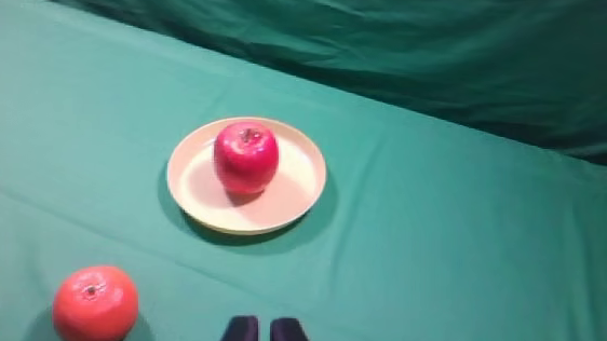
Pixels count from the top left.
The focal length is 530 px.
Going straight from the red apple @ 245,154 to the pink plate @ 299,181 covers 4 inches.
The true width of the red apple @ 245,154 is 3 inches.
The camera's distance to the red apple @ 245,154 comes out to 23 inches.
